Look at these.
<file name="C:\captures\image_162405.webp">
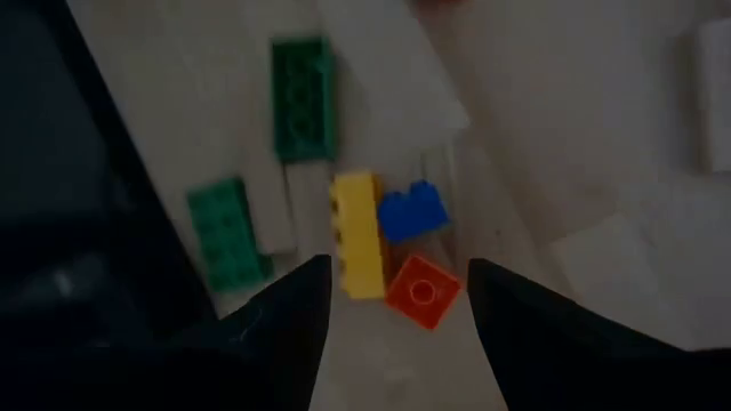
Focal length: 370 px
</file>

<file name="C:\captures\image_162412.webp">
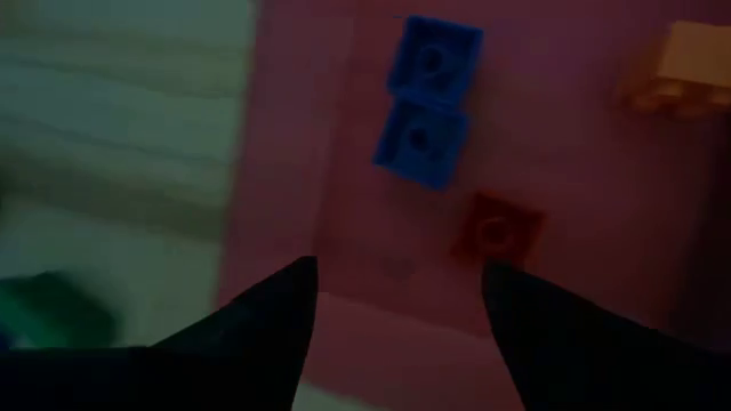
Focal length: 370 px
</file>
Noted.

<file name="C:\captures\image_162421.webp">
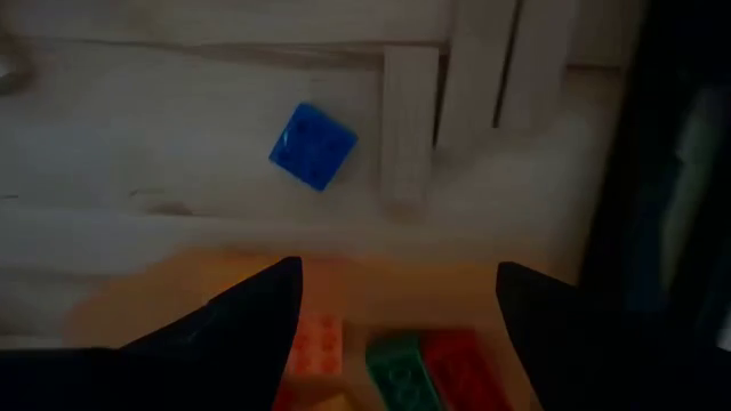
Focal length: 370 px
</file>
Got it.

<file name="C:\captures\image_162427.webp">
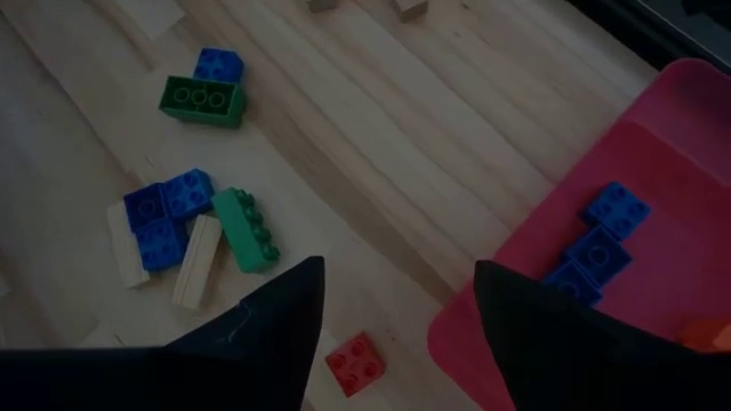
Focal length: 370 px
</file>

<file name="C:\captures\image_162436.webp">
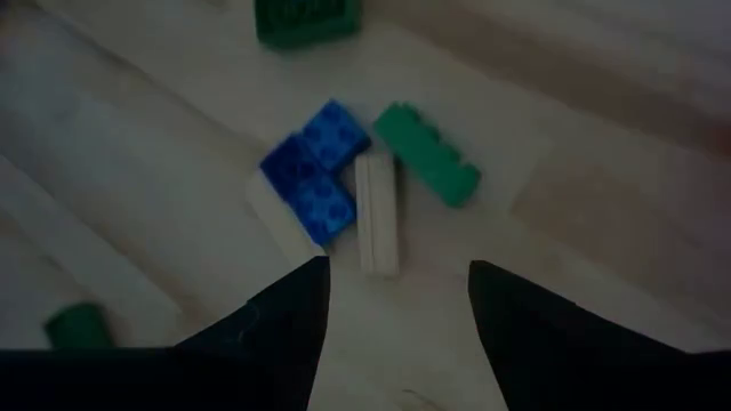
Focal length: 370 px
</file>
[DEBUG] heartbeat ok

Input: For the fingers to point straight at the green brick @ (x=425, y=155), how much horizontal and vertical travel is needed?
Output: Approximately 0.7 inches right and 0.5 inches up.
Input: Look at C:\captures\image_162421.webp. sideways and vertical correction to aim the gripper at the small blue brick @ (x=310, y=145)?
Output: It needs 1.5 inches left and 0.8 inches up.
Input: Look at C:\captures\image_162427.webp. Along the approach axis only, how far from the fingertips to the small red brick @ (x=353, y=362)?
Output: Roughly 4.4 inches.
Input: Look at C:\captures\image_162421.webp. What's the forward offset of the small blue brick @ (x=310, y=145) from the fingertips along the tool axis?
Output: About 3.2 inches, forward only.
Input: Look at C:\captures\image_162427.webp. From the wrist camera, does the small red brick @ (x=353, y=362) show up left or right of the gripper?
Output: Left, as far as I can tell.
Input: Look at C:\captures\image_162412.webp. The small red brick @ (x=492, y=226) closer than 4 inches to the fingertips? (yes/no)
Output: yes
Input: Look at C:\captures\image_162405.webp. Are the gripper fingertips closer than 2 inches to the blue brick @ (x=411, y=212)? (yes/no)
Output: no
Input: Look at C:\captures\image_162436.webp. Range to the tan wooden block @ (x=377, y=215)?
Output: Estimated at 9.0 inches.
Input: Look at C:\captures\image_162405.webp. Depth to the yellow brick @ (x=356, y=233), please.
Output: The camera is 7.5 inches from the yellow brick @ (x=356, y=233).
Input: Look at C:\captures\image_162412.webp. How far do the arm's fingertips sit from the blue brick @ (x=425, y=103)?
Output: Around 3.1 inches, I'd say.
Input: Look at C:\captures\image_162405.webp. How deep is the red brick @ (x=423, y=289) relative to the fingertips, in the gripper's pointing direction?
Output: Around 2.8 inches to go.
